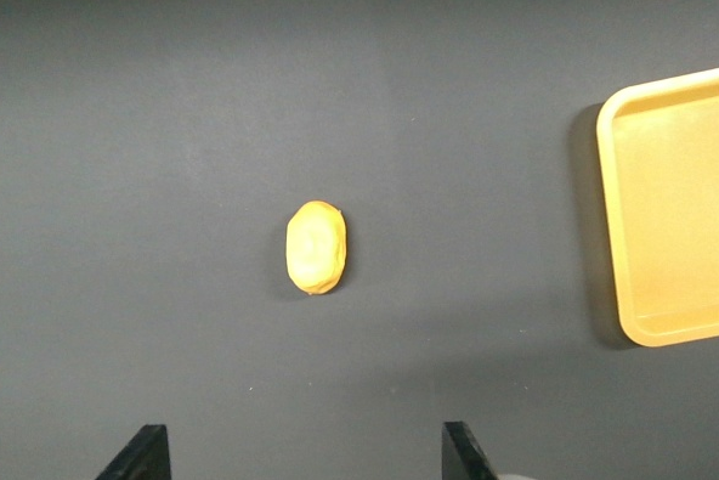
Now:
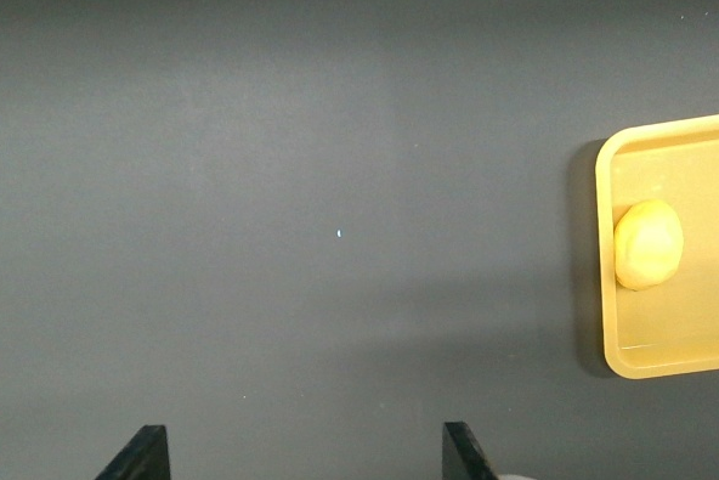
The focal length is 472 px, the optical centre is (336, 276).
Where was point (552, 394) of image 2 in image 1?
[568, 369]
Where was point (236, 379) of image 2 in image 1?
[241, 370]
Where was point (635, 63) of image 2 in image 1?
[630, 24]
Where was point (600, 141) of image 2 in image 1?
[599, 104]
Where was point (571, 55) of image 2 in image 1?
[564, 20]
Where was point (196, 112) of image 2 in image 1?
[190, 98]
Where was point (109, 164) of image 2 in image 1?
[105, 155]
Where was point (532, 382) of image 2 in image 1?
[547, 357]
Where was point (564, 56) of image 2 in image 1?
[556, 21]
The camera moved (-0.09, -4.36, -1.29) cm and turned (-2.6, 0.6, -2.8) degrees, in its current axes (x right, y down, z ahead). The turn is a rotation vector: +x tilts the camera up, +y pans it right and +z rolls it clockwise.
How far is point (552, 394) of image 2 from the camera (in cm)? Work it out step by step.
Same point in image 1: (568, 369)
Lens distortion: small
Corrected for the turn = (568, 369) rotated by (2.6, -0.6, 2.8) degrees = (556, 357)
Disparity in y = 357 - 394 = -37 px
Pixels from centre = 357 - 276 = 81 px
Depth = (focal length * move down - pixels from centre * move ahead) / disparity = (472 * (-4.36) - 81 * (-1.29)) / (-37) = (-2057.92 - (-104.49)) / (-37) = -1953.43 / (-37) = 52.8 cm
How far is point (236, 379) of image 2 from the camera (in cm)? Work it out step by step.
Same point in image 1: (241, 370)
Lens distortion: small
Corrected for the turn = (241, 370) rotated by (2.6, -0.6, 2.8) degrees = (233, 343)
Disparity in y = 343 - 379 = -36 px
Pixels from centre = 343 - 276 = 67 px
Depth = (focal length * move down - pixels from centre * move ahead) / disparity = (472 * (-4.36) - 67 * (-1.29)) / (-36) = (-2057.92 - (-86.43)) / (-36) = -1971.49 / (-36) = 54.8 cm
